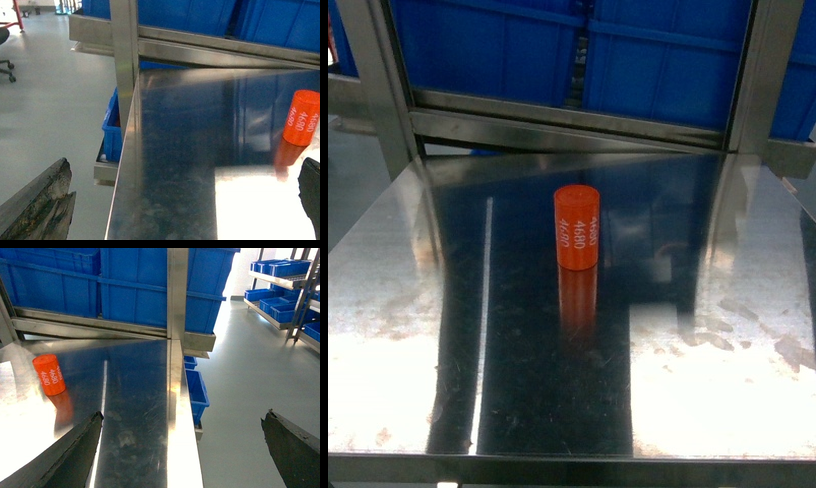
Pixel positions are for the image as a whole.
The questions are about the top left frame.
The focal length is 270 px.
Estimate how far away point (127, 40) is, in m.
0.704
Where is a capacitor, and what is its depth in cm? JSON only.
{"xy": [304, 117], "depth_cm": 42.3}
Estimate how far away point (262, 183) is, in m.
0.378
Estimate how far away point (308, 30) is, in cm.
78.1
